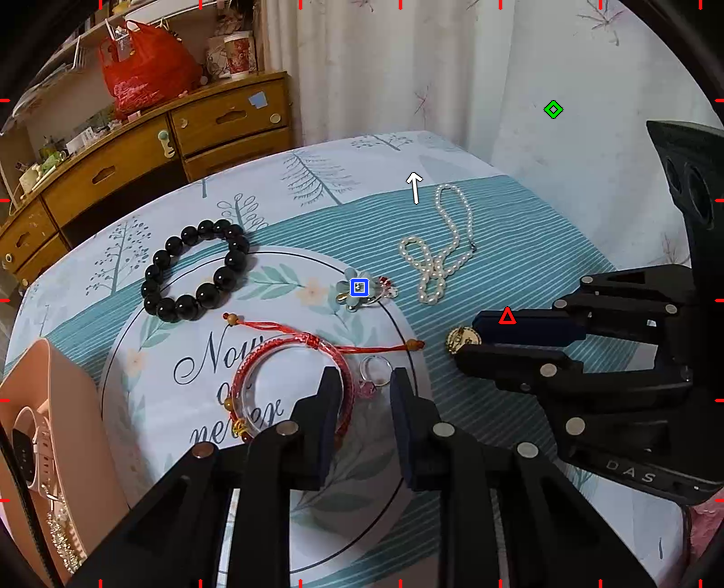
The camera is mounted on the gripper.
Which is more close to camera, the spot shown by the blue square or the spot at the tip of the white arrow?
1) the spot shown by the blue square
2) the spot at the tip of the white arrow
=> 1
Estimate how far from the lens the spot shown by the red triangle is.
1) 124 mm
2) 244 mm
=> 1
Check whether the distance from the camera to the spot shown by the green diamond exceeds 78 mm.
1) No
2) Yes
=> 2
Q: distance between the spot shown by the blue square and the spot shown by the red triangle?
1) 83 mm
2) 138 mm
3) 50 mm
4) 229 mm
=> 1
